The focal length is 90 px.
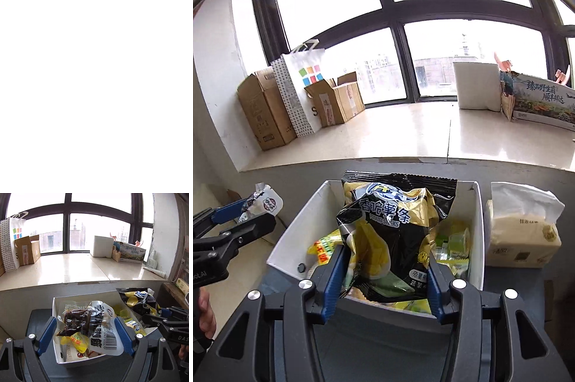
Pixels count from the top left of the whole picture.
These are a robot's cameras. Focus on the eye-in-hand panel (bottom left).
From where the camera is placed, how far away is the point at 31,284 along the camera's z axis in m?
0.304

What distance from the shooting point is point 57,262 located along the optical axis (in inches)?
21.00

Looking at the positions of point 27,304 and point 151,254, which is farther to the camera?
point 151,254

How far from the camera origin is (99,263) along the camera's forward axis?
57.5cm

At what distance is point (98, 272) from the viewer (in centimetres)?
45.3

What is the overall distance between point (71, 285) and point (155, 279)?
0.528m

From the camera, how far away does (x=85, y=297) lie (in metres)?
0.310

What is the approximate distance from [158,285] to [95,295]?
20.12 inches

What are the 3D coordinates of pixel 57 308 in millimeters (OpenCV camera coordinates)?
(-129, 73, 290)

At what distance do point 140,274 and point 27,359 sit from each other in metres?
0.608

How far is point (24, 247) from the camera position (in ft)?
1.392

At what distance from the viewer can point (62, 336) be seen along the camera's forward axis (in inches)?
3.80

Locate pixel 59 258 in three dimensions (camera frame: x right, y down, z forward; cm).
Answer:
(-26.0, -22.5, 61.7)

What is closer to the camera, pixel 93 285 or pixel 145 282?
pixel 93 285

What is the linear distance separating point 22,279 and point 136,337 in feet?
1.550

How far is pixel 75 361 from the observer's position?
12.5 centimetres

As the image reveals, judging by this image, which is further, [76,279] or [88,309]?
[76,279]
